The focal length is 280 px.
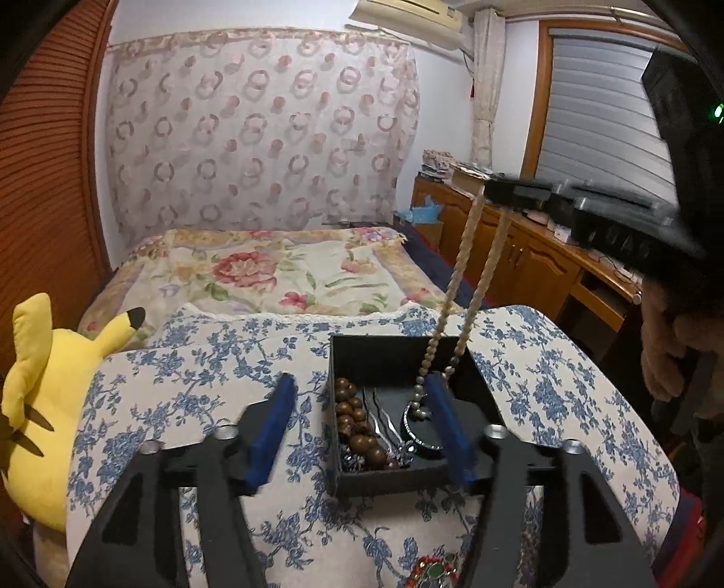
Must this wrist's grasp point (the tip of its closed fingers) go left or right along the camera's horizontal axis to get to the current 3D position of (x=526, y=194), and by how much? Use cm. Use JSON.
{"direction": "right", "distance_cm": 8.5}

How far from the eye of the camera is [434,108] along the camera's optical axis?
177.8 centimetres

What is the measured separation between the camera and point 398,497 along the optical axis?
0.18 meters

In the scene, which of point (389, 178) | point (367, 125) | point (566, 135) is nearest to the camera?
point (566, 135)

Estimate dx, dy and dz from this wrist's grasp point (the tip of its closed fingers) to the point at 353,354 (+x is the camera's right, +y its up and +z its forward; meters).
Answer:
(-0.007, -0.008, 0.118)

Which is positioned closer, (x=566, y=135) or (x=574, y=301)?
(x=574, y=301)

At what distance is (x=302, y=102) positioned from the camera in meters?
1.48

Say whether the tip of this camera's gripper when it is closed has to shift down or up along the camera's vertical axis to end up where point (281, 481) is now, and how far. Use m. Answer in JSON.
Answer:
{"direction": "down", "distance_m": 0.099}

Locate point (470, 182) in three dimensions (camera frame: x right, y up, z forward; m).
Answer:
(0.717, 0.821, 1.598)

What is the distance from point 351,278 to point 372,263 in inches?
6.49

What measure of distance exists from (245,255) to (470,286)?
3.061 feet

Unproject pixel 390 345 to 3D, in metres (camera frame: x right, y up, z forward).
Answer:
(0.027, -0.034, 0.252)

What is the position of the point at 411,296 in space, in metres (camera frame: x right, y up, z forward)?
(0.173, 0.038, 0.956)

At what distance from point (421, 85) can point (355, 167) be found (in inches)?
35.58

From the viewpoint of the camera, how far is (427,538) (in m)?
0.15

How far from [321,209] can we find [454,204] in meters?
0.98

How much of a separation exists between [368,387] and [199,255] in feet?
3.48

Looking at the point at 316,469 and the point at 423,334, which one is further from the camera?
the point at 423,334

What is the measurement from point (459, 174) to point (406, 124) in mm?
614

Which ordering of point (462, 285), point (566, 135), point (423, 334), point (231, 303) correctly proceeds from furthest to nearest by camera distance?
point (566, 135), point (462, 285), point (231, 303), point (423, 334)

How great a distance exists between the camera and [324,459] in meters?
0.20

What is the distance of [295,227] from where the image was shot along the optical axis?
6.629 feet

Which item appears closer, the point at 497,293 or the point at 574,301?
the point at 574,301

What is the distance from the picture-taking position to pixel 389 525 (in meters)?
0.16

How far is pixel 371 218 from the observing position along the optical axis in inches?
83.88

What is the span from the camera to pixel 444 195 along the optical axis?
6.051ft

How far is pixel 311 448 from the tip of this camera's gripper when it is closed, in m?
0.12
